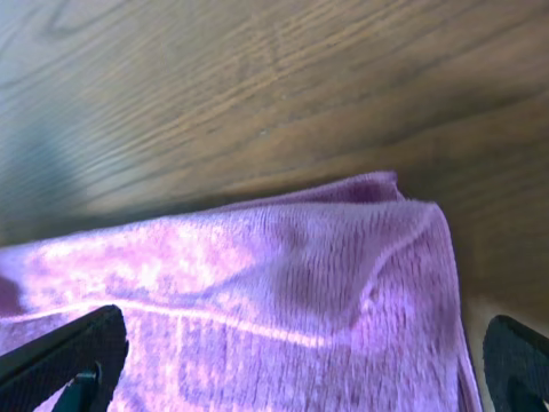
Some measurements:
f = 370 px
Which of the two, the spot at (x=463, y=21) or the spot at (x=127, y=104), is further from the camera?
Checking the spot at (x=463, y=21) against the spot at (x=127, y=104), the farther from the camera turns out to be the spot at (x=127, y=104).
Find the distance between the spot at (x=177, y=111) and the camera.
The depth of the spot at (x=177, y=111) is 239 millimetres.
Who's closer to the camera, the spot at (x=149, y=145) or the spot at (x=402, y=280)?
Of the spot at (x=149, y=145) and the spot at (x=402, y=280), the one in front from the camera's view is the spot at (x=402, y=280).
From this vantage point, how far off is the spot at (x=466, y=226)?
The spot at (x=466, y=226) sits 139 millimetres from the camera.
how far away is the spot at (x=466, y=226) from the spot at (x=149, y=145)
The spot at (x=149, y=145) and the spot at (x=466, y=226) sit about 197 millimetres from each other.
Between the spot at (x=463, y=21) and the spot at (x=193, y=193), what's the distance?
The 3D distance between the spot at (x=463, y=21) and the spot at (x=193, y=193) comes to 162 millimetres.
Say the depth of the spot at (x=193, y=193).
Relative to the camera, the spot at (x=193, y=193) sits at a depth of 220 millimetres.
